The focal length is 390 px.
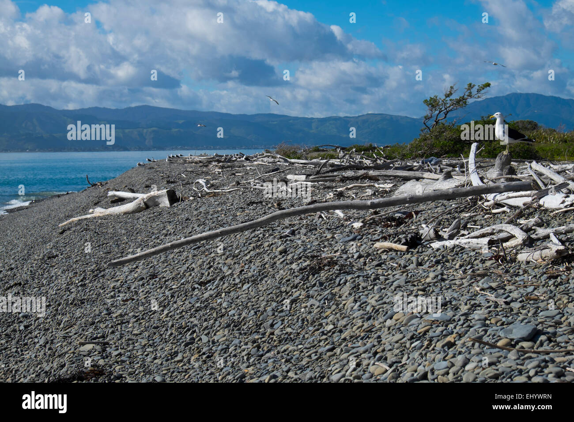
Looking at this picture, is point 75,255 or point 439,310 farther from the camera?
point 75,255

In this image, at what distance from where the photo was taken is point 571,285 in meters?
4.48

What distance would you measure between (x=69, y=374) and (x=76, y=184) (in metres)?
53.2

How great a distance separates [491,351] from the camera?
3.62m

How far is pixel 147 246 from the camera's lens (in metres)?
10.4

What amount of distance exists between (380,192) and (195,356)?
21.2ft

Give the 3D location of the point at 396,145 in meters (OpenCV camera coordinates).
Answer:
(6.36, -3.80, 22.33)

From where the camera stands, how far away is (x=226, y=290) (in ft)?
22.2

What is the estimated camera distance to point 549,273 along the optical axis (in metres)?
4.80

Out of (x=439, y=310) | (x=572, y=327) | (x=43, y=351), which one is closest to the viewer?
(x=572, y=327)

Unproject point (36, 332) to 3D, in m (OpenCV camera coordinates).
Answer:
(-4.93, 2.39, 7.59)

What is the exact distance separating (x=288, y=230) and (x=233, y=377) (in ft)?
13.2

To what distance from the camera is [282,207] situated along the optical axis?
10305mm

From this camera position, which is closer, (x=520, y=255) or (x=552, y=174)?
(x=520, y=255)

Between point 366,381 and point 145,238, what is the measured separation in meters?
8.88

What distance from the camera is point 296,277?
20.6 feet

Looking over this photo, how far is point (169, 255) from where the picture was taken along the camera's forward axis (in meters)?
8.93

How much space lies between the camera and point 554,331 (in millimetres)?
3754

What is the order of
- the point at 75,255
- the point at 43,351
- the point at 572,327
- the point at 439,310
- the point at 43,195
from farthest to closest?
the point at 43,195 → the point at 75,255 → the point at 43,351 → the point at 439,310 → the point at 572,327

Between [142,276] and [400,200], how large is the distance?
611cm

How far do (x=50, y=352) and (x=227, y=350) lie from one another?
11.8ft

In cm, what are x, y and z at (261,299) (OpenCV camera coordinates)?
(-41, 140, 612)
